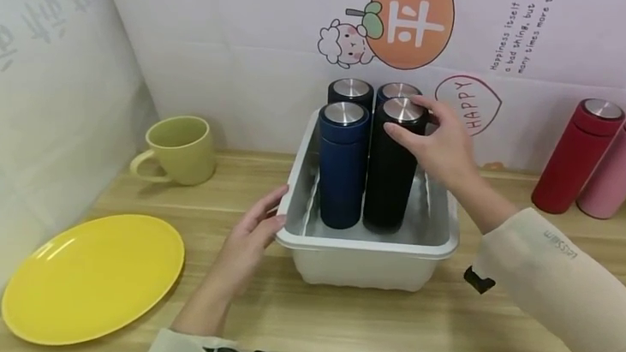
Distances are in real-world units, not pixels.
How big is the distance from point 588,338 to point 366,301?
0.965ft

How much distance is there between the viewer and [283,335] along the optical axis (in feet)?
1.741

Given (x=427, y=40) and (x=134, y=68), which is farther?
(x=134, y=68)

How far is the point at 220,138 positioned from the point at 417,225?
41.2 centimetres

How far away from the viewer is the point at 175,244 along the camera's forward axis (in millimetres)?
619

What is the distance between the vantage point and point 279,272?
1.997 ft

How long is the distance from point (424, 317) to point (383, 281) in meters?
0.073

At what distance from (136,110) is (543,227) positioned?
66.7 cm

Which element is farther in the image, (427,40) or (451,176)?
(427,40)

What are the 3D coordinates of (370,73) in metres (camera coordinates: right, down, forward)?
(0.090, -0.180, 0.627)

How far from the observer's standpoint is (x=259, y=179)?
752 millimetres

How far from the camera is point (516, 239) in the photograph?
0.351 m

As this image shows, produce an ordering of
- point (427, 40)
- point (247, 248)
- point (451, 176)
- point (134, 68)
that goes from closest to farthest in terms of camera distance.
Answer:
point (451, 176)
point (247, 248)
point (427, 40)
point (134, 68)

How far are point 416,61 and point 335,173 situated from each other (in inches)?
9.01

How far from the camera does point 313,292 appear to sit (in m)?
0.577

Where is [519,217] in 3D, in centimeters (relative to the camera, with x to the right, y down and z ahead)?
(19.3, 4.4, 36.1)

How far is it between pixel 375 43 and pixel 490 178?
0.355 meters

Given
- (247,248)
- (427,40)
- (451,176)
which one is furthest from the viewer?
(427,40)

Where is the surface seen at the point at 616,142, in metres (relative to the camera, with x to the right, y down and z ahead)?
(0.447, -0.052, 0.535)

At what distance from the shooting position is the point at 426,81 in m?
0.621

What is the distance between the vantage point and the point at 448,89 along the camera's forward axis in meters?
0.626

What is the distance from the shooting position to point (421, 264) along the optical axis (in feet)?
1.693
